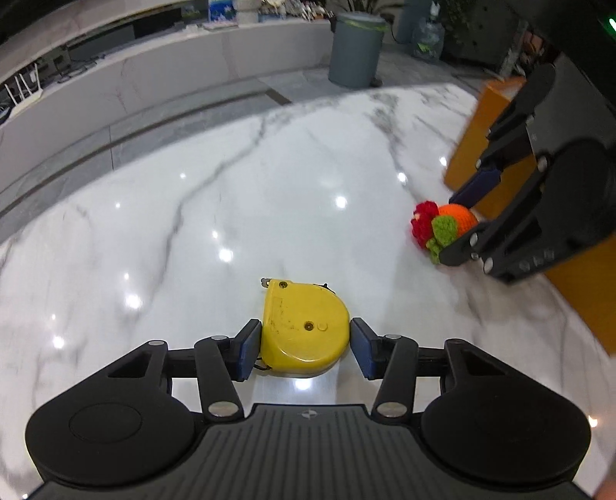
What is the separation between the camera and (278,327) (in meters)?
0.132

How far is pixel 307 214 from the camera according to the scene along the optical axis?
23.7cm

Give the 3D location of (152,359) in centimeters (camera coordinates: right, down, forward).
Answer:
(-5.1, 3.3, 7.9)

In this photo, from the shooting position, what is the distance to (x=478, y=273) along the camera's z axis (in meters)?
0.220

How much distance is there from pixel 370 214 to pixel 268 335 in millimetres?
154

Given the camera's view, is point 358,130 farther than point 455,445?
Yes

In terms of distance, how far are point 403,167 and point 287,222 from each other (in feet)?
0.492

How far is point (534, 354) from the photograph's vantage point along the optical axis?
0.587 feet

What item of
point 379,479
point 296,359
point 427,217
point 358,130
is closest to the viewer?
point 379,479

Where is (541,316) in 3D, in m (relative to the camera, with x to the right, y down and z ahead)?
(0.217, 0.054, 0.199)

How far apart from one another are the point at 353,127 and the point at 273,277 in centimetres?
22.5

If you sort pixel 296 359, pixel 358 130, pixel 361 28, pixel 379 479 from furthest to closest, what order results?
1. pixel 361 28
2. pixel 358 130
3. pixel 296 359
4. pixel 379 479

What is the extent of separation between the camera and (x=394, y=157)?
295 mm

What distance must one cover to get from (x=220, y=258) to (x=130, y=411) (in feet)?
0.530

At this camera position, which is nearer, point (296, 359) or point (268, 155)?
point (296, 359)

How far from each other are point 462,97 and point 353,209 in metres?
0.457

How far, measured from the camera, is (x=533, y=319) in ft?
0.647

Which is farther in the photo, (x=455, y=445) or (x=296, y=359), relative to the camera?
(x=296, y=359)

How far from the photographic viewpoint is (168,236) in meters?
0.211

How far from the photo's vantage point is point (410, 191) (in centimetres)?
26.7

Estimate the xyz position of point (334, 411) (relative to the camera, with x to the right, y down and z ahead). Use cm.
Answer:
(0.6, 3.6, 6.1)

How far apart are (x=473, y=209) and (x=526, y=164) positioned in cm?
8.1

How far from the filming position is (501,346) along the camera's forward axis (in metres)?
0.183
